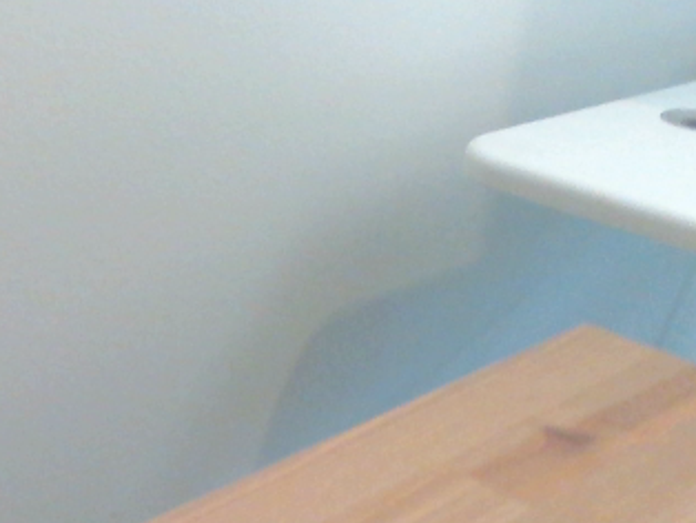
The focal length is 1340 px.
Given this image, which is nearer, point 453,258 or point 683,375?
point 683,375

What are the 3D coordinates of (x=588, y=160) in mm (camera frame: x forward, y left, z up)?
(892, -153, 64)

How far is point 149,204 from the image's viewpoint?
0.83m

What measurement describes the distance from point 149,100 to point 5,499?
0.27 m

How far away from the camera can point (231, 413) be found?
953mm

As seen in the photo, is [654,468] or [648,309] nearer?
[654,468]

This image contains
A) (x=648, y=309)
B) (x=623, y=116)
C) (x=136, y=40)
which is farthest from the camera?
(x=648, y=309)

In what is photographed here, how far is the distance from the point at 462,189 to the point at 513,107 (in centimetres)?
7.5

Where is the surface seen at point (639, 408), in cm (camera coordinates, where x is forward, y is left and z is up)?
(64.1, -13.4, -6.9)

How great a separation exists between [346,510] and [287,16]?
42.0 cm

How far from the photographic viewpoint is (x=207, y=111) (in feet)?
2.74

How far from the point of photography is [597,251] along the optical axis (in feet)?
4.08

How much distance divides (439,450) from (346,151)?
402mm

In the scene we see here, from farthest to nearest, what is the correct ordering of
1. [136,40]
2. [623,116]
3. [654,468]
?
[623,116] → [136,40] → [654,468]

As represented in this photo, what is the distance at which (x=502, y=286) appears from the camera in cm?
115.4

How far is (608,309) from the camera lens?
1.30 meters

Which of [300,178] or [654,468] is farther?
[300,178]

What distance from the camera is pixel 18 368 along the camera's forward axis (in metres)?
0.79

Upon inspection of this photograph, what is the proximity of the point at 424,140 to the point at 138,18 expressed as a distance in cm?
29.8

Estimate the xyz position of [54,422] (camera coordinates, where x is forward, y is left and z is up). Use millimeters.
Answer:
(828, 184, -101)

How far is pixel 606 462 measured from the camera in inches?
23.13

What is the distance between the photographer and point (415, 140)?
99.9cm

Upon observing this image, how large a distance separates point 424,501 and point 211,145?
1.218 feet
